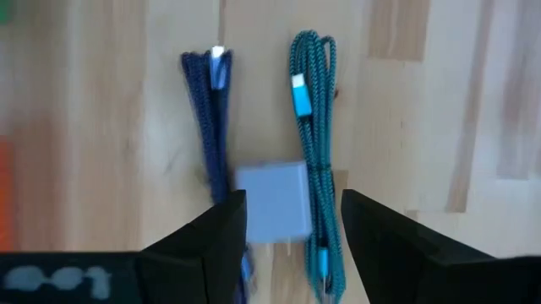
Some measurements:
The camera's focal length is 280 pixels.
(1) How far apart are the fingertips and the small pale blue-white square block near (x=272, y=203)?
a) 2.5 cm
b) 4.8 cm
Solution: b) 4.8 cm
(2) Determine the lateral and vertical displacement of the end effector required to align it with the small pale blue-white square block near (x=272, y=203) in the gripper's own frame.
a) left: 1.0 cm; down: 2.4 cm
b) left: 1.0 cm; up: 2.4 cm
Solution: a) left: 1.0 cm; down: 2.4 cm
